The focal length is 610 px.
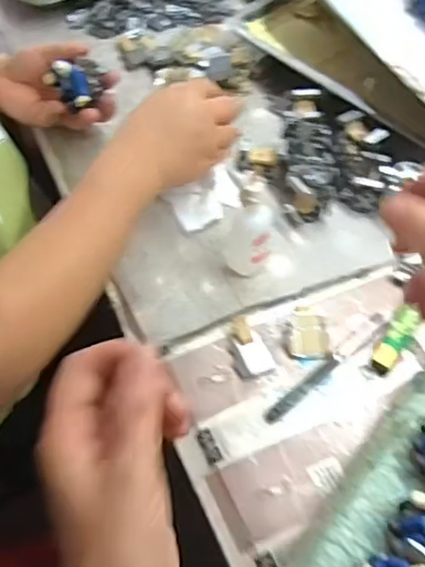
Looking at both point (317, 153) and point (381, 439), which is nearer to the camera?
point (381, 439)

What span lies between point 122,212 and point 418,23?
0.409m

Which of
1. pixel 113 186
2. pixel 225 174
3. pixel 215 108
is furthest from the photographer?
pixel 225 174

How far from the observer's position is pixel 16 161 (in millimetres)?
591

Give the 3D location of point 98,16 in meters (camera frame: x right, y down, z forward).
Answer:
(-0.137, -0.321, 0.735)

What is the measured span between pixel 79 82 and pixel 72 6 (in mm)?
266

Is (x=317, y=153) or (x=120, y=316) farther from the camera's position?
(x=317, y=153)

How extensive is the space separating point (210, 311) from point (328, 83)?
0.281m

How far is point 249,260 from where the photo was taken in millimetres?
525

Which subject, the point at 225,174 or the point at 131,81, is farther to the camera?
the point at 131,81

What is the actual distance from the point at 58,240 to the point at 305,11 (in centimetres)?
45.0

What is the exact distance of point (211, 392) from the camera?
0.469 metres

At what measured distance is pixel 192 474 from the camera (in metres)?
0.441

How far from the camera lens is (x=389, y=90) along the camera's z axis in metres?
0.608

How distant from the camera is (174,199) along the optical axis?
57.6 centimetres

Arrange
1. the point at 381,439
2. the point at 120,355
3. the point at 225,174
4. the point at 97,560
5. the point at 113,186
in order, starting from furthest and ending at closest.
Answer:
the point at 225,174, the point at 113,186, the point at 381,439, the point at 120,355, the point at 97,560

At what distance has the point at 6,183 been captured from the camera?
0.570 metres

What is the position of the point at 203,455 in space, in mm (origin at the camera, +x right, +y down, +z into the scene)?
(-7, 127, 445)

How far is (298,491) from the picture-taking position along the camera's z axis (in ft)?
1.397

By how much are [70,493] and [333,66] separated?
0.539 meters

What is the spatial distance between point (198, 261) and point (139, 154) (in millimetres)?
106

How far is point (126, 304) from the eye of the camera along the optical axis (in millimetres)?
513

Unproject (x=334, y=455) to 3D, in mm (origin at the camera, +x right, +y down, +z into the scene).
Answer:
(90, 126, 442)
